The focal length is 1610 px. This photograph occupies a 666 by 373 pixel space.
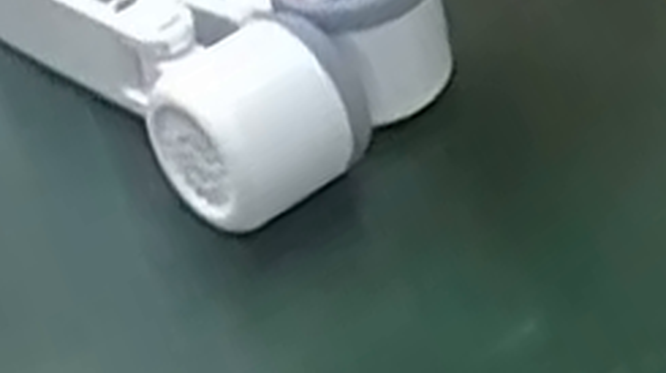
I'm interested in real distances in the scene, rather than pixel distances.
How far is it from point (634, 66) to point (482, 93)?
56mm

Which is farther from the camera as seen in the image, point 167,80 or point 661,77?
point 661,77

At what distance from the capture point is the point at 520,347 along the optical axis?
0.502 metres

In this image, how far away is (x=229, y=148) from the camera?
1.665 ft

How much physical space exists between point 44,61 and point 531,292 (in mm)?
199

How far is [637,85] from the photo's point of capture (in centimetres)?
57.4

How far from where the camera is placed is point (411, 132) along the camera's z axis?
0.559 metres

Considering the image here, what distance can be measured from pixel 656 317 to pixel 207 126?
154mm

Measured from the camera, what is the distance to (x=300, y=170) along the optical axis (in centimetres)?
52.7

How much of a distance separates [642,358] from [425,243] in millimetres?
79

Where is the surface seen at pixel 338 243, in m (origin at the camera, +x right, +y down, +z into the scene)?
(0.002, 0.019, 0.532)

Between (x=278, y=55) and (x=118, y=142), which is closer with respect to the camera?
(x=278, y=55)

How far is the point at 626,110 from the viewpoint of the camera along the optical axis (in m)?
0.568

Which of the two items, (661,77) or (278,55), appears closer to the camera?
(278,55)

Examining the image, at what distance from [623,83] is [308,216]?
0.129 meters

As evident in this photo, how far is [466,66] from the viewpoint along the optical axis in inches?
23.23

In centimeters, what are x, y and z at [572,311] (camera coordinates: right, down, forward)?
(7.6, 4.0, 51.1)

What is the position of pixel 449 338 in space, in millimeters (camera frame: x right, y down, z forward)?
(36, 47, 502)

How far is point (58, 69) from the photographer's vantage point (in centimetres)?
58.3

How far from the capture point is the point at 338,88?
0.521 meters

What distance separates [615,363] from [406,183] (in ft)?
0.316
